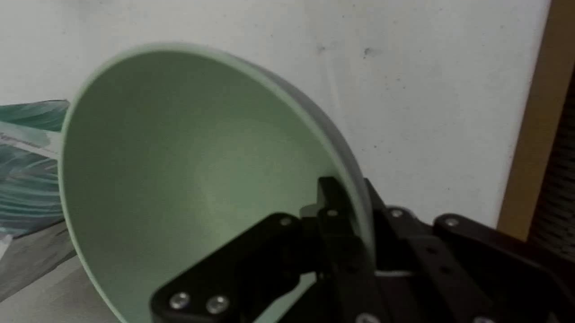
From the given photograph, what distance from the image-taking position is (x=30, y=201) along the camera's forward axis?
0.253 m

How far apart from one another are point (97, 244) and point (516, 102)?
0.924 ft

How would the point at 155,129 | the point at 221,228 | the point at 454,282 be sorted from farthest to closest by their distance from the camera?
1. the point at 221,228
2. the point at 155,129
3. the point at 454,282

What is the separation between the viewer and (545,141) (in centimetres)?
25.3

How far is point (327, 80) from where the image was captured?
0.832 feet

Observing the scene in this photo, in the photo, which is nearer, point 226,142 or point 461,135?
point 226,142

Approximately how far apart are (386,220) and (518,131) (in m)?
0.164

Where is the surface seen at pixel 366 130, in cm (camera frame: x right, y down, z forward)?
(6.0, -2.5, 25.5)

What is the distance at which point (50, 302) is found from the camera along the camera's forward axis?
0.432 m

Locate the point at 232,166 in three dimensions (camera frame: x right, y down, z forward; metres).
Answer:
(-0.035, 0.002, 0.206)

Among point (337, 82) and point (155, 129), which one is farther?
point (337, 82)

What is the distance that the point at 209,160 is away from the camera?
0.683 ft

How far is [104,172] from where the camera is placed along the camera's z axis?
195 mm

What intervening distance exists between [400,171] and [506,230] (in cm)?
11.2

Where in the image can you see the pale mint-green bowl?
[188,157]

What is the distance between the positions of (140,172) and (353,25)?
0.177 metres

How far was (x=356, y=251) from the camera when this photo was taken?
9.7 centimetres

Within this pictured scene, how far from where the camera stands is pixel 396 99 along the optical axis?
243 mm
